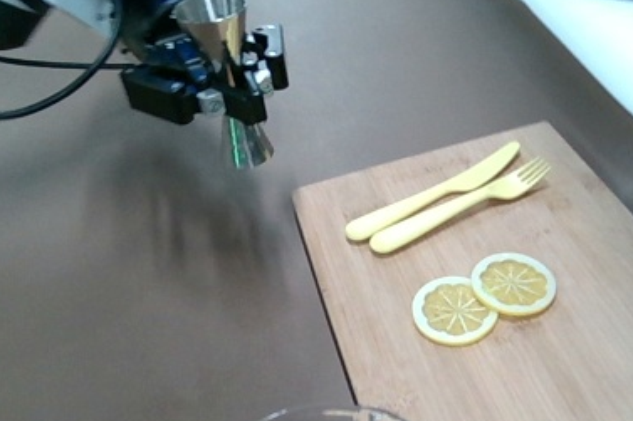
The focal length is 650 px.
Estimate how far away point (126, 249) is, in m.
0.55
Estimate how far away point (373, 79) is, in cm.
69.6
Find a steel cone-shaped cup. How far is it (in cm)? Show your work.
Pixel: (210, 15)
Opposite edges: (197, 40), (244, 0)
Size in pixels = sqrt((244 - 197)^2 + (40 - 0)^2) = 62 px
True size ≈ 4.3 cm
Distance = focal length * true size / size in pixels = 650 * 4.3 / 62 = 45.1 cm
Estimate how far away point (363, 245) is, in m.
0.49
